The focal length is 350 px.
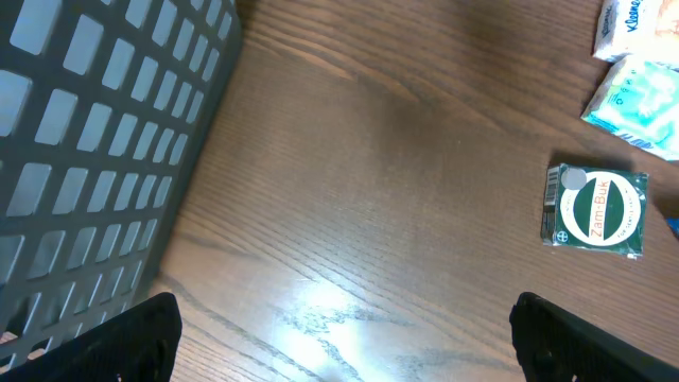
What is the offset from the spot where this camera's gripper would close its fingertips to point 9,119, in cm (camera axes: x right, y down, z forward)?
(-13.3, -6.3, 4.2)

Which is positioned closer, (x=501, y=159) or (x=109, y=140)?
(x=109, y=140)

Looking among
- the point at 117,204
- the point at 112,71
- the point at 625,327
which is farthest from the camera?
the point at 625,327

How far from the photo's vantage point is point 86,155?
0.181 meters

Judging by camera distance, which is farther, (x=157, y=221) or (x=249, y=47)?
(x=249, y=47)

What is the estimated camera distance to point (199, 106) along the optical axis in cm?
28.2

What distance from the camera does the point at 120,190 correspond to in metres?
0.218

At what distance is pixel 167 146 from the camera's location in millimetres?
254

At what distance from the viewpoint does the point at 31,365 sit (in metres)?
0.058

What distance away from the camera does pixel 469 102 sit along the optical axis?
0.296 meters

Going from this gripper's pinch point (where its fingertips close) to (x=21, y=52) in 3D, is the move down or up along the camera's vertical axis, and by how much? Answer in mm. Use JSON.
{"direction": "up", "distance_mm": 88}

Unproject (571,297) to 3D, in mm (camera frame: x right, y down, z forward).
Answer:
(187, 86, 277)

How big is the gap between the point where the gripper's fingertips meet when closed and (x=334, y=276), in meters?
0.212

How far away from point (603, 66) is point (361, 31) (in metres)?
0.206

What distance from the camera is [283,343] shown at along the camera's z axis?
0.306 meters

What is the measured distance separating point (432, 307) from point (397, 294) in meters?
0.031

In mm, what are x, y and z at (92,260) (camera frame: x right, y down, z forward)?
(-158, 43, 216)

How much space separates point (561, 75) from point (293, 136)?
0.774 ft

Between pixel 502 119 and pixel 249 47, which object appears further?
pixel 249 47

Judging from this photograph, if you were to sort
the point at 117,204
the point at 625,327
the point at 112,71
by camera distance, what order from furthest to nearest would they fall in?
the point at 625,327 → the point at 117,204 → the point at 112,71

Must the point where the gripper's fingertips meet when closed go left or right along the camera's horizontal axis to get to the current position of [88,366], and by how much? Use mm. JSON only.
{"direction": "left", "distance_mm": 45}

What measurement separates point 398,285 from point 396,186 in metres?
0.086

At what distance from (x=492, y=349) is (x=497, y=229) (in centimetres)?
9.9

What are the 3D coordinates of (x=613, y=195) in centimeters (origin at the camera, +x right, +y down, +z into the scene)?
(20.3, 0.3, 25.4)

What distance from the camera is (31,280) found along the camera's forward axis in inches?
6.81

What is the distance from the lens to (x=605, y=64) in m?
0.283

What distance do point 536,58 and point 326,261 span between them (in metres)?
0.251
